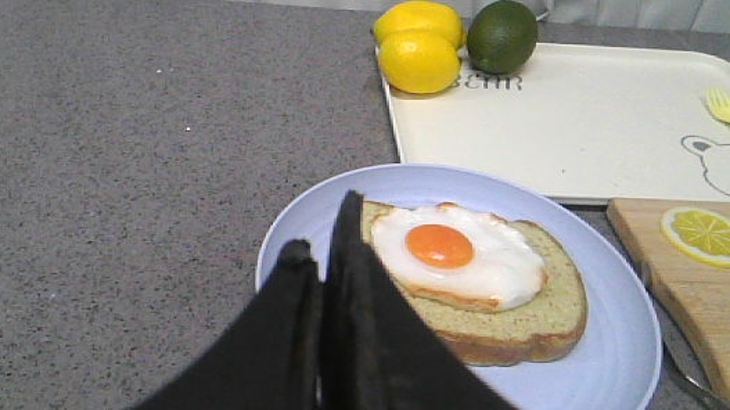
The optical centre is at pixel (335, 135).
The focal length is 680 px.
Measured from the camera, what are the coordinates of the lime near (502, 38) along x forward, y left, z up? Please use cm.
(64.1, -15.8, 9.2)
